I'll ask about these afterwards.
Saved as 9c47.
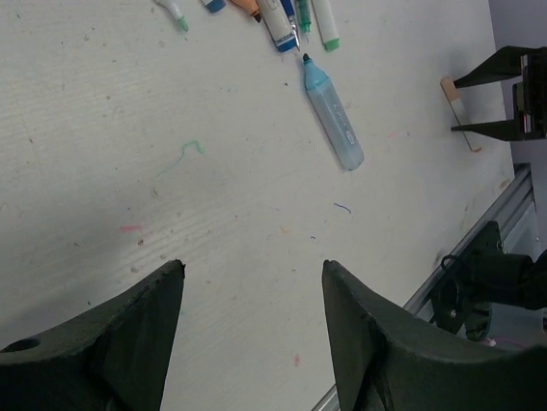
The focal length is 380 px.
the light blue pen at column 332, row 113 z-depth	0.301m
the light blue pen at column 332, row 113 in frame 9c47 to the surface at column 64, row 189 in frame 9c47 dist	0.201m
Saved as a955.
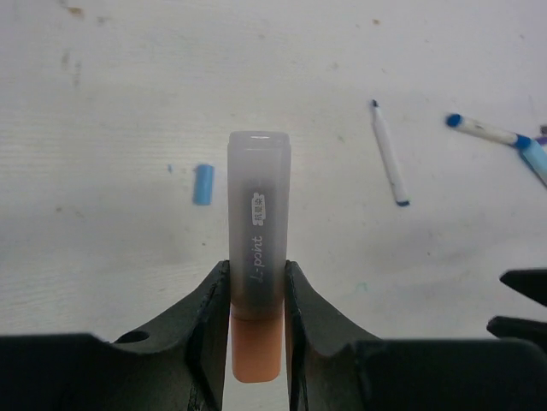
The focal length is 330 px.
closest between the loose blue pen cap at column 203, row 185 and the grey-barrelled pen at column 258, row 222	the grey-barrelled pen
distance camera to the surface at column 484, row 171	0.408m
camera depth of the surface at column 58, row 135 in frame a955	0.218m
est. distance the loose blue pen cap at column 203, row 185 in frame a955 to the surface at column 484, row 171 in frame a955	0.349m
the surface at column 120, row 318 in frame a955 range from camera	0.239m
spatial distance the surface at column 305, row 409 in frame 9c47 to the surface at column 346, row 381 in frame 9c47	0.223m
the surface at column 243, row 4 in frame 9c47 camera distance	0.249m
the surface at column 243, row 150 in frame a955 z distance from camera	0.109m
